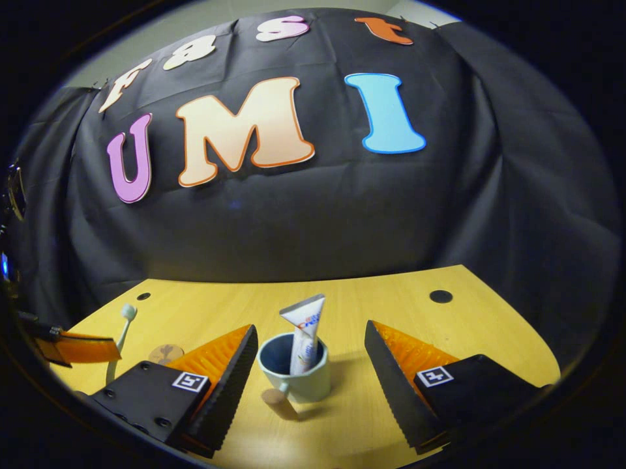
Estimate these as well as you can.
**Question:** How much is the distance from the point at 231,376 to the point at 399,271, in centimeters? Use a full sentence.
**Answer:** Measured in 3D, the distance from the point at 231,376 to the point at 399,271 is 54.4 cm.

**Question:** Estimate how far from the lens the point at 430,135 is. I need it in centimeters. Use a full sentence.
**Answer:** The depth at the point at 430,135 is 42.9 cm.

**Question:** Compute the depth of the point at 295,247 in camera coordinates. I need it in centimeters. Use a full sentence.
**Answer:** The point at 295,247 appears at a camera distance of 52.8 cm.

**Question:** Tell me the distance between the point at 295,247 and the point at 273,180. I need it in centimeters. Use a full sentence.
**Answer:** The point at 295,247 and the point at 273,180 are 19.7 cm apart.

**Question:** Which is at less depth: the point at 240,115 or the point at 231,376? Use a full sentence.
**Answer:** For the point at 240,115 versus the point at 231,376, closer to the camera is the point at 231,376.

